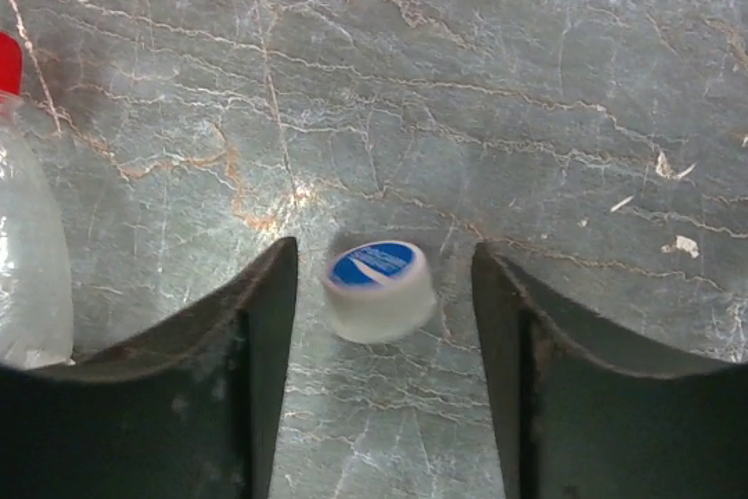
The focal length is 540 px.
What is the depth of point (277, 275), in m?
0.122
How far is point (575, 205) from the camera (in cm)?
17.0
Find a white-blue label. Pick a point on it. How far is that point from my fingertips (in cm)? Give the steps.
Where the fingertips would meet: pixel (384, 253), depth ~ 14.9 cm
White-blue label: pixel (371, 264), depth ~ 16.6 cm
Ahead = object depth - fingertip depth = 16.6 - 14.9 = 1.7 cm
Right of the fingertips ~ -0.4 cm
Down from the fingertips ~ 0.5 cm
Distance = sqrt(ahead**2 + right**2 + down**2) = sqrt(1.7**2 + (-0.4)**2 + 0.5**2) = 1.8 cm
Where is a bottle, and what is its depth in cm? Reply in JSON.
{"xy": [11, 273], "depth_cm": 14.7}
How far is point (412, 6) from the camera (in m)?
0.179
